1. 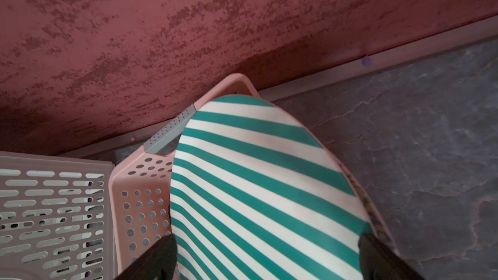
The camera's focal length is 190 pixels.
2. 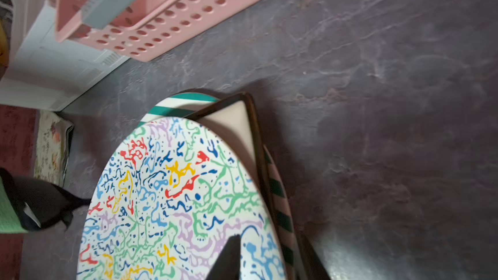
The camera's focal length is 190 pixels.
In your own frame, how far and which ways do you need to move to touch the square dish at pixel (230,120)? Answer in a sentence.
For the jaws to reach the square dish at pixel (230,120), they need to travel 2.7 cm left, 3.4 cm up and 7.1 cm forward.
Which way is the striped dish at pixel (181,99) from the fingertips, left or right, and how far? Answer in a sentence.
The TCP must translate sideways to align with the striped dish at pixel (181,99), by 8.8 cm left.
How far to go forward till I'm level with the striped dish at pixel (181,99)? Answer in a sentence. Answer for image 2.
The approach depth from the fingertips to the striped dish at pixel (181,99) is about 13.4 cm.
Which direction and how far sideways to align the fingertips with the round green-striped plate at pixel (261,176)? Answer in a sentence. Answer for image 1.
The left/right displacement of the round green-striped plate at pixel (261,176) relative to the tool tip is 0.3 cm left.
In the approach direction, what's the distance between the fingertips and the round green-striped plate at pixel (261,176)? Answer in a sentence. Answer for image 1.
Along the gripper's pointing direction, the round green-striped plate at pixel (261,176) lies ahead of the fingertips by 5.8 cm.
